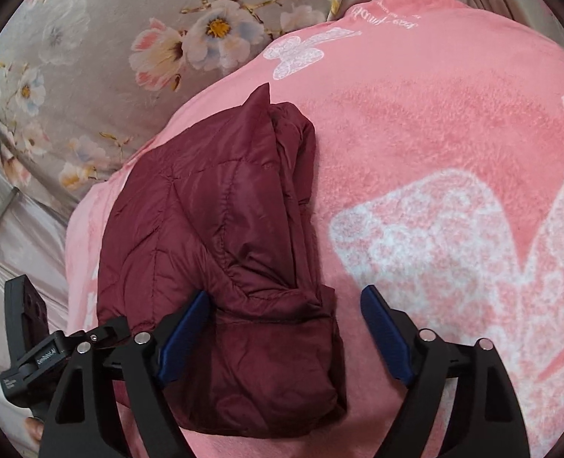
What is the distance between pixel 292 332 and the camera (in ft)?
0.341

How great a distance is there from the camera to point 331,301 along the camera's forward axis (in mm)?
121

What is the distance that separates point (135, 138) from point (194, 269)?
72.5 cm

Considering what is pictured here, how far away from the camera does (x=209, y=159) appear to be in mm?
142

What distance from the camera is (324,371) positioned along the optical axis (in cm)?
8.8

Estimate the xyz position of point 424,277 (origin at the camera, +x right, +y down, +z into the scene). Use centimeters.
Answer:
(7.4, 2.6, 10.1)

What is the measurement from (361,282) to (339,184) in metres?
0.075

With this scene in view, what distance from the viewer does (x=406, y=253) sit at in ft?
0.371

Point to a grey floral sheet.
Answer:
(96, 59)

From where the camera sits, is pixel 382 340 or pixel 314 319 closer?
pixel 382 340

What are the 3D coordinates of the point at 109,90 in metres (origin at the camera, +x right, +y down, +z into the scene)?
(-0.487, -0.389, 0.417)

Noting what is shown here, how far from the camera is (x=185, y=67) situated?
1.558 feet

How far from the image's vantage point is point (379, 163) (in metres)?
0.150

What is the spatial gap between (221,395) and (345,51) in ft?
1.464

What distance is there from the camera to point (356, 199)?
5.79 inches

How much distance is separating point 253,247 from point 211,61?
2.083 feet

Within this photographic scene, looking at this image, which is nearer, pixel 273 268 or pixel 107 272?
pixel 273 268

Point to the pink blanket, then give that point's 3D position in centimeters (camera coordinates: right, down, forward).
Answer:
[452,133], at (12.6, -7.0, 12.4)

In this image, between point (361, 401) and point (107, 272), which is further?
point (107, 272)
